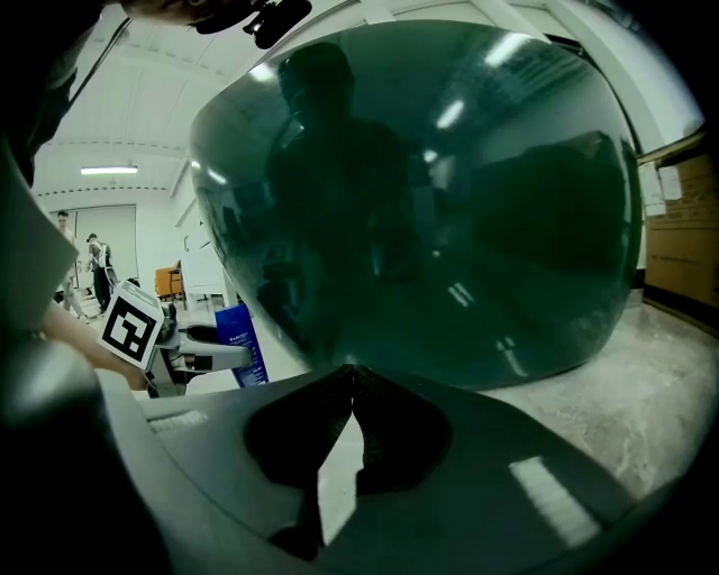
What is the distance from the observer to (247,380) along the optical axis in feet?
0.68

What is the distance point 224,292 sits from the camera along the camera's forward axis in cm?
65.7

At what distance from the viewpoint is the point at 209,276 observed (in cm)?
72.0

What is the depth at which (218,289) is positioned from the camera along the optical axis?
0.69m

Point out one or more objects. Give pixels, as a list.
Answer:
- tub (427,201)

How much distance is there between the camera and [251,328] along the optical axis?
21.5cm
